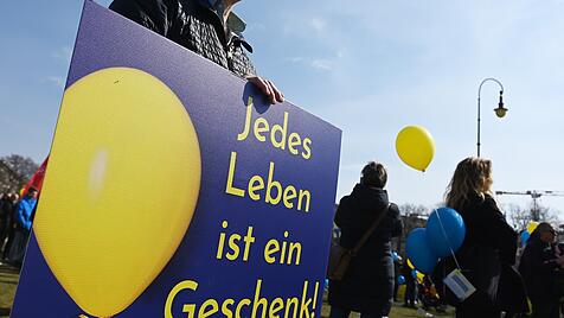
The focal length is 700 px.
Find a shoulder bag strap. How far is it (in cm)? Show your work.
Pixel: (371, 230)
Edge pixels: (353, 254), (389, 203)
Size in the image = √((389 − 353)² + (254 − 203)²) = 62 px
Real size ≈ 38.4 cm
Depth = focal length × real size / size in the image = 700 × 38.4 / 62 = 433.5 cm
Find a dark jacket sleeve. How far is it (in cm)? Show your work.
Pixel: (500, 233)
Edge pixels: (487, 197), (512, 264)
Size in the image = √((512 − 487)² + (264 − 197)²) = 72 px
Real size ≈ 40.1 cm
Depth = focal length × real size / size in the image = 700 × 40.1 / 72 = 389.9 cm
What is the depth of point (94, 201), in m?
2.244
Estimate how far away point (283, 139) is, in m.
2.700
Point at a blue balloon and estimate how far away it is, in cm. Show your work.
Pixel: (446, 231)
Edge pixels: (444, 256), (446, 208)
Size in the image = √((446 − 444)² + (256 − 208)²) = 48 px
Real size ≈ 29.1 cm
Depth = focal length × real size / size in the image = 700 × 29.1 / 48 = 424.4 cm
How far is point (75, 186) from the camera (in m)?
2.216
